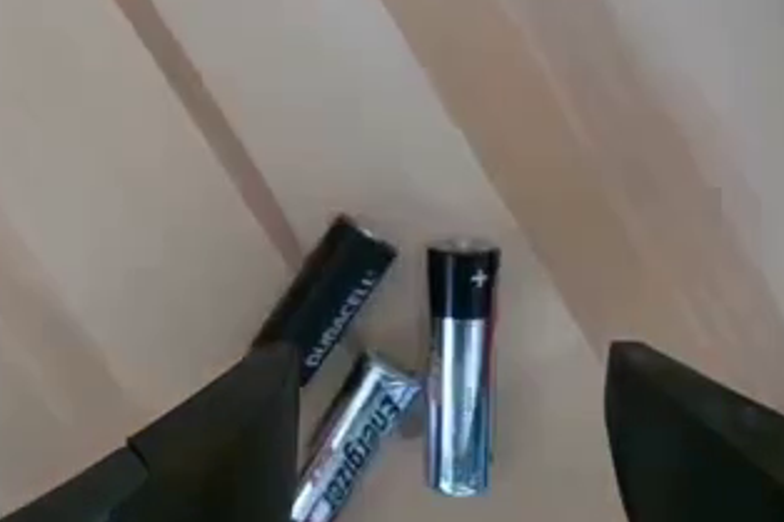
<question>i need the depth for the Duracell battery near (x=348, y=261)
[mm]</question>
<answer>155 mm</answer>
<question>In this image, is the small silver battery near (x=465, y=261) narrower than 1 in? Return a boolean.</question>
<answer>true</answer>
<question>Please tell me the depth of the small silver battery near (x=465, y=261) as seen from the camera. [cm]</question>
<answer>15.5 cm</answer>
